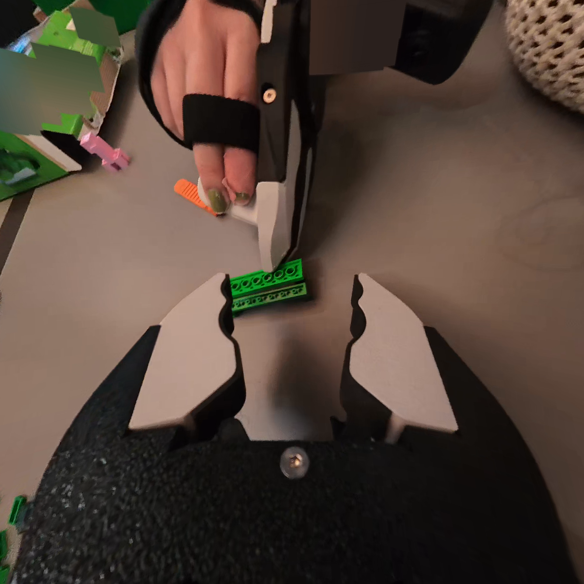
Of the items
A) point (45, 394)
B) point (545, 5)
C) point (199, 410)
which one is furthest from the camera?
point (45, 394)

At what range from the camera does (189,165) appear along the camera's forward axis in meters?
0.26

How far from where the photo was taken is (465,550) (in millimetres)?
39

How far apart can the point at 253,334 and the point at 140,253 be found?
0.15 metres

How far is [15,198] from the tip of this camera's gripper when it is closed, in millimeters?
473

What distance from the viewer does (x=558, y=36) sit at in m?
0.12

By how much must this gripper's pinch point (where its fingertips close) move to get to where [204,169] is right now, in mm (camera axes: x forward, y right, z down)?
(-9, -48, -58)

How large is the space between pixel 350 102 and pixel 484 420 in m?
0.25

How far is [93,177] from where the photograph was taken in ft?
1.01

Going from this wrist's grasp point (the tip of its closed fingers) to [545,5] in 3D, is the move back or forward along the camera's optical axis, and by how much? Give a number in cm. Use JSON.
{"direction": "back", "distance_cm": 2.4}

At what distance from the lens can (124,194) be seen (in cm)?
27.3

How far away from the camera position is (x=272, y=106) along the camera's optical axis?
116mm

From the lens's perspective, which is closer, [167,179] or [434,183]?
[434,183]

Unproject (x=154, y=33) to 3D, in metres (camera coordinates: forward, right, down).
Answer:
(0.135, -0.076, -0.143)

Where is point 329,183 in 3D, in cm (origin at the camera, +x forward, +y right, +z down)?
(19.2, 2.9, -8.5)

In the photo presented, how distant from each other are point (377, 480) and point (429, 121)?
22.8 centimetres

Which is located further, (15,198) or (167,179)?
(15,198)

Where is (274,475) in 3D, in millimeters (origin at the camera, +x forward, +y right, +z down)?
(47, -3, 36)

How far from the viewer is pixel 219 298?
0.10m

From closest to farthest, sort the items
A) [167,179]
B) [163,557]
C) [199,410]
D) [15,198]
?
[163,557] < [199,410] < [167,179] < [15,198]

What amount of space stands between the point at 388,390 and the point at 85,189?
401 mm

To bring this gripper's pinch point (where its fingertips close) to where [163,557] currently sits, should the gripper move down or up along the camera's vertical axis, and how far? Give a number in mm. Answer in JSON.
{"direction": "down", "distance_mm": 51}

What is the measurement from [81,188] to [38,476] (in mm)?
305

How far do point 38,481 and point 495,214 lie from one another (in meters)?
0.36

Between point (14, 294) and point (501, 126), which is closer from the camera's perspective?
point (501, 126)

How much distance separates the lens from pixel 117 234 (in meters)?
0.25

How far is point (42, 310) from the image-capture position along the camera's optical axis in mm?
250
